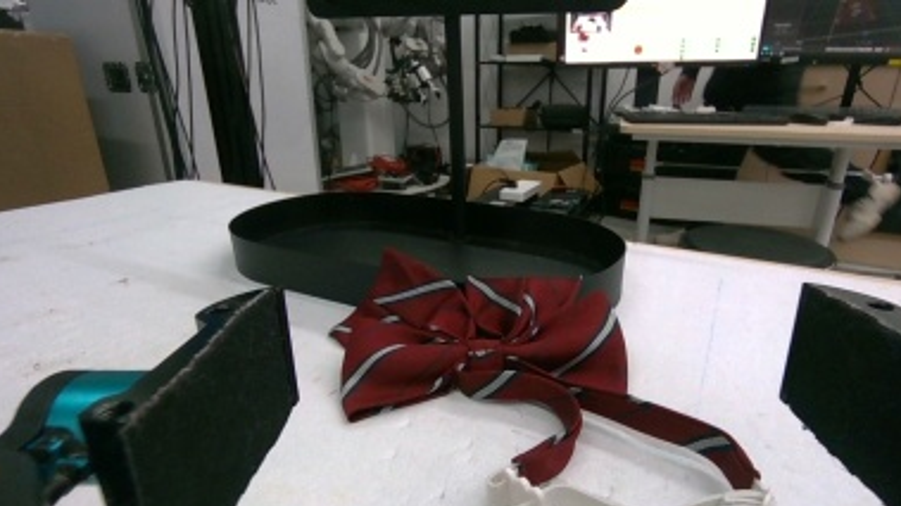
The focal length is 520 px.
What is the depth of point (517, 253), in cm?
40.6
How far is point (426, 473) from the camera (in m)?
0.184
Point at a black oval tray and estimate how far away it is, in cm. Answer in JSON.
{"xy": [481, 250], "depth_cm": 41.1}
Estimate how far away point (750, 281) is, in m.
0.358
